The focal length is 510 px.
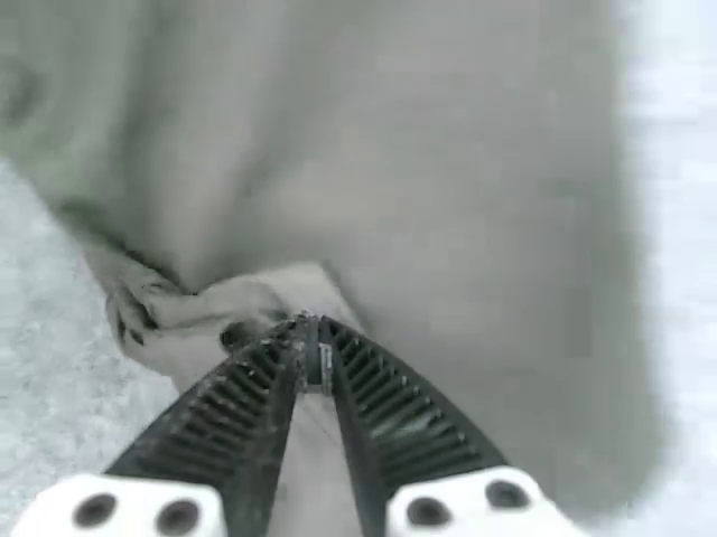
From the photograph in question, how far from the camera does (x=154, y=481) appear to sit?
7.8cm

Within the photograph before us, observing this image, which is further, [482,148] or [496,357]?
[496,357]

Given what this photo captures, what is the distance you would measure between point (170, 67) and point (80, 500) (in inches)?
4.11

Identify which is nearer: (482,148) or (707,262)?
(482,148)

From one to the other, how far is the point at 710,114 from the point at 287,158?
0.122 m

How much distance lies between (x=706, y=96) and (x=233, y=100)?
13.2 cm

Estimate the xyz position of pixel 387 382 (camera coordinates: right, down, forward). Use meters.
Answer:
(0.007, 0.025, 0.107)

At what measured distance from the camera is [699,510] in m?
0.219

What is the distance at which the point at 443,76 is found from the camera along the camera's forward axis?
13.5 cm

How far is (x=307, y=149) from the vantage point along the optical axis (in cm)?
14.2

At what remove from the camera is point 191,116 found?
138mm

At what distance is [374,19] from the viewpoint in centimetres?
12.9

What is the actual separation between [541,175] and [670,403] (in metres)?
0.110

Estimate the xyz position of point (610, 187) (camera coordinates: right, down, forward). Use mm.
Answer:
(78, -22, 154)

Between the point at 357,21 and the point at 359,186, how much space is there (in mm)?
42

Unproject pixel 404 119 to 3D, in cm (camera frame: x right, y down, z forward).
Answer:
(1.4, -3.9, 13.9)

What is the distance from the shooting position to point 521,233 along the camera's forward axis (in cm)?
15.3

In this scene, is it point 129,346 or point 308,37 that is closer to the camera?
point 308,37

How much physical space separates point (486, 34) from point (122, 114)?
99mm

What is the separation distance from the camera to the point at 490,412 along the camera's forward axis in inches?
6.88

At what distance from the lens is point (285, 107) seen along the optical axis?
5.38 inches
